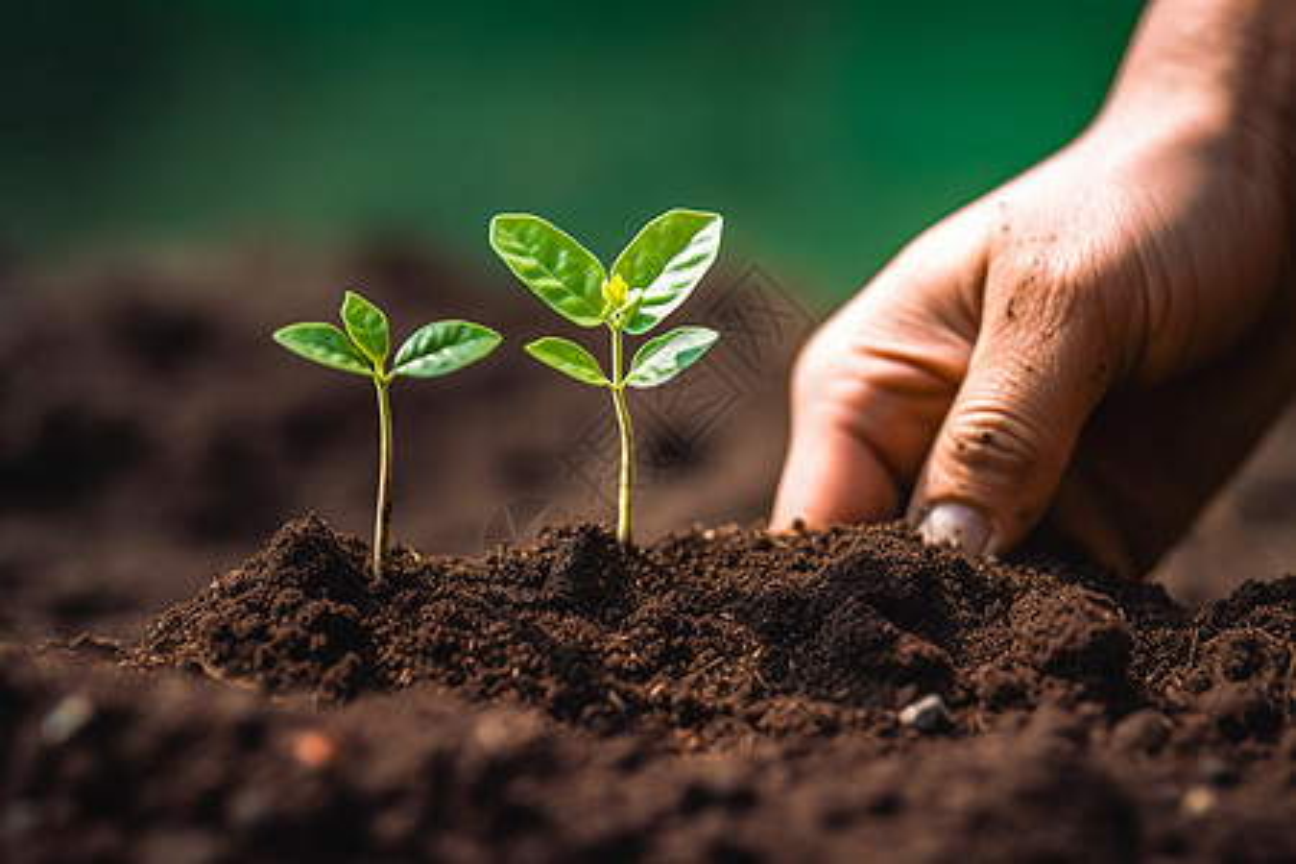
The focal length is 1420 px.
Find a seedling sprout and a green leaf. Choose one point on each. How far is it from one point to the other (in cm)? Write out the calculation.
Seedling sprout: at (617, 306), depth ≈ 35.3 cm
Green leaf: at (669, 263), depth ≈ 35.4 cm
Gap in the image plane ≈ 1.7 cm
Depth gap = 35.4 - 35.3 = 0.1 cm
Straight-line distance = √(gap in the image plane² + depth gap²) = √(1.7² + 0.1²) = 1.7 cm
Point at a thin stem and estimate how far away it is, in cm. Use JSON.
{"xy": [626, 447], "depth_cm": 35.7}
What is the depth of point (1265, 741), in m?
0.301
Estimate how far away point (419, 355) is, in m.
0.339
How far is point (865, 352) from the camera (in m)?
0.467
